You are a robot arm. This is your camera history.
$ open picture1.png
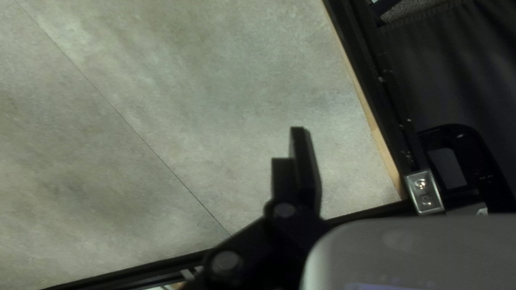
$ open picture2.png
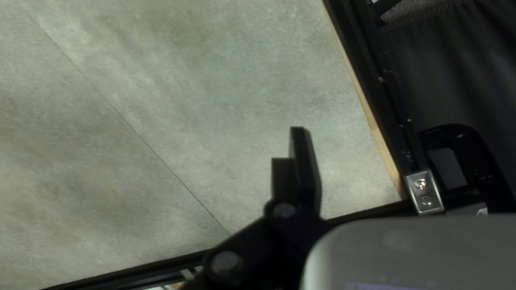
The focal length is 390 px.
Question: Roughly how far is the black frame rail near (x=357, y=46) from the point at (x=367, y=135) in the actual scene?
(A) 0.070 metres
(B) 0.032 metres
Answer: A

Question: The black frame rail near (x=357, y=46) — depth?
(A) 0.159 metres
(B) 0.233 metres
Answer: B

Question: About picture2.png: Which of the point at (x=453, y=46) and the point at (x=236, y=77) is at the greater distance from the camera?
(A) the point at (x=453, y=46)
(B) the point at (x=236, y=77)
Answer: A

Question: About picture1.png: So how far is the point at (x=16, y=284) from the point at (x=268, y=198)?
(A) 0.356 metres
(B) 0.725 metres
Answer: A

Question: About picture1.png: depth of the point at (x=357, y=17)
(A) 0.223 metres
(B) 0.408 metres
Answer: A

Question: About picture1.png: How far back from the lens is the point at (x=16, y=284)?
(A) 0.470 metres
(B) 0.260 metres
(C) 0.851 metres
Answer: A

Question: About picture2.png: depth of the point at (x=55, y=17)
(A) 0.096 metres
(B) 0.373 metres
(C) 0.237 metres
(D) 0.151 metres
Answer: C

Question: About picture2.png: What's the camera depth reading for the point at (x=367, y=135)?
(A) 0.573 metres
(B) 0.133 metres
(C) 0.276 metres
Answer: C

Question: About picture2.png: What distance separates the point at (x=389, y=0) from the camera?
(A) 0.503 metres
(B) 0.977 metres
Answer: B

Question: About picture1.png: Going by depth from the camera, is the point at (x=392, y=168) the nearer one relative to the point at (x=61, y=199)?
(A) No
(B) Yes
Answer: B

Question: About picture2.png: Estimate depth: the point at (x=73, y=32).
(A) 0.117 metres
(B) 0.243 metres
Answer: B

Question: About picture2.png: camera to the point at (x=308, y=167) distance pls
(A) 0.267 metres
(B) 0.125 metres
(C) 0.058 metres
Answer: B

